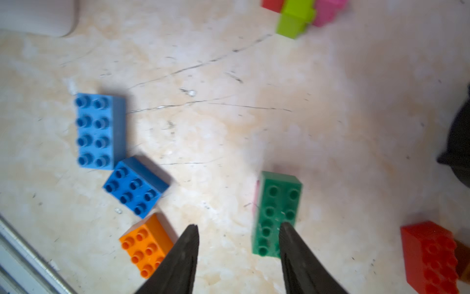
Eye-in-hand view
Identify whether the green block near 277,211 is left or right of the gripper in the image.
Right

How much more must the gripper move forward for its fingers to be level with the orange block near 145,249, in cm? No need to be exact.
4 centimeters

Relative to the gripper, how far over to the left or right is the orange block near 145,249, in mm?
Left: 90 millimeters

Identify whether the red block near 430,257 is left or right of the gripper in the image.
Right

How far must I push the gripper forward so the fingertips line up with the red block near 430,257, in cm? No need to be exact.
3 centimeters

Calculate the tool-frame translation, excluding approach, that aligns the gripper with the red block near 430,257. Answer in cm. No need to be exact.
Right: 18 centimeters, down: 7 centimeters

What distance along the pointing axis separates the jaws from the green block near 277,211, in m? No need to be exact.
0.03 meters

